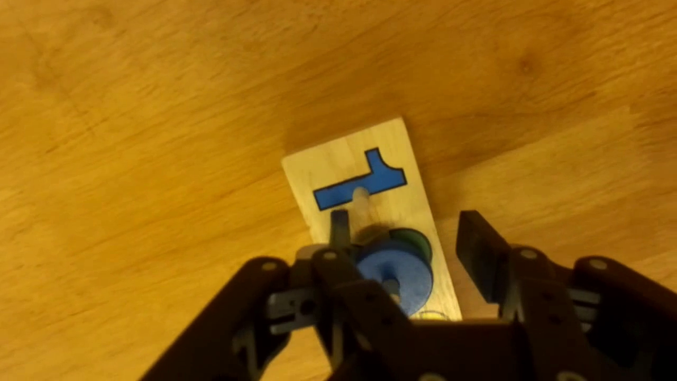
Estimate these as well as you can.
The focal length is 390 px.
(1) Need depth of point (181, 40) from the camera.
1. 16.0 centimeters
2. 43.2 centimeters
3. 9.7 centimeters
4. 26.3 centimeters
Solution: 1
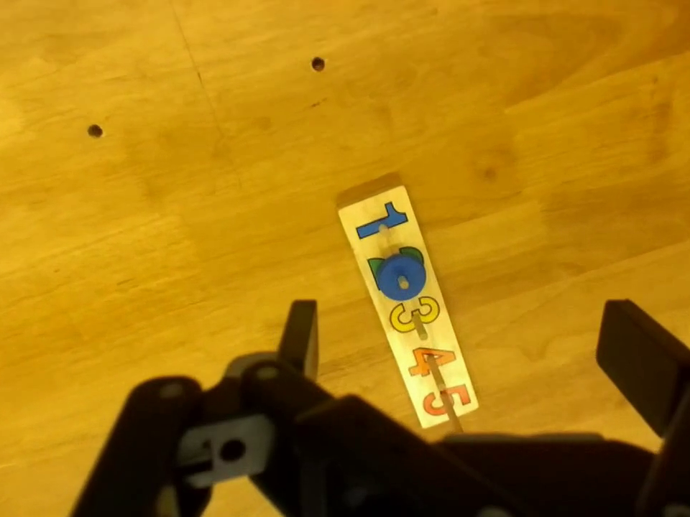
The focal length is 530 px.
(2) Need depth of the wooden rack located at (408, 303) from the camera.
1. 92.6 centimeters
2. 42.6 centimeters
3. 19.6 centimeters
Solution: 2
